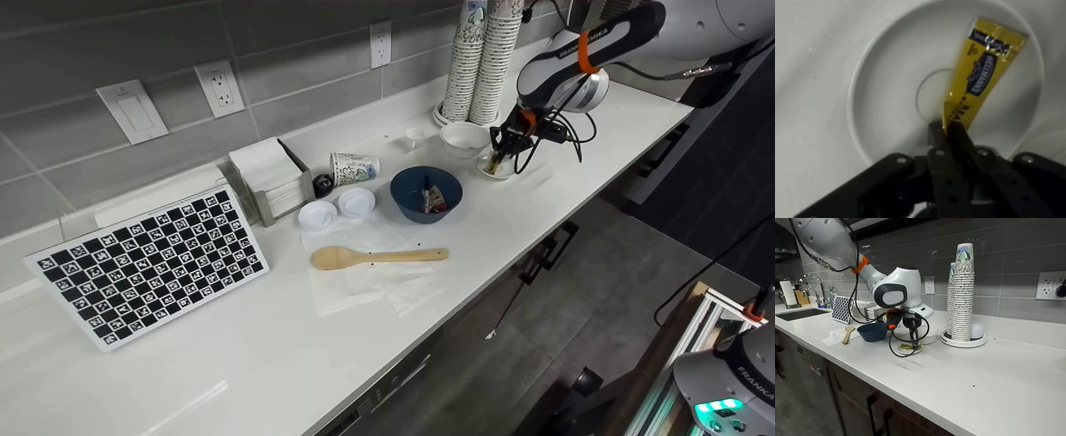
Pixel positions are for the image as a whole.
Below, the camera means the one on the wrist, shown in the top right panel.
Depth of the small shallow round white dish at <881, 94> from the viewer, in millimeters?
162 millimeters
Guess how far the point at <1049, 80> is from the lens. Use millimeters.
199 millimeters
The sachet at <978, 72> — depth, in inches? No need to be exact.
7 inches
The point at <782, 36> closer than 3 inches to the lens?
no
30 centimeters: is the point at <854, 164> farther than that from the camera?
no
